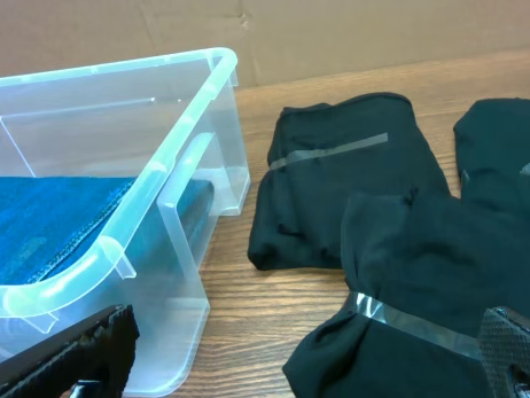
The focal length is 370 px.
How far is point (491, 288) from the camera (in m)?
0.233
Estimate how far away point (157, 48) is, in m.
0.585
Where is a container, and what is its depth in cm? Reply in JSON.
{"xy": [133, 117], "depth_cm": 39.9}
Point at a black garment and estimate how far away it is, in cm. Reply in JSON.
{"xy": [306, 187], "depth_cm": 32.6}
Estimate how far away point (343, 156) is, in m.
0.348
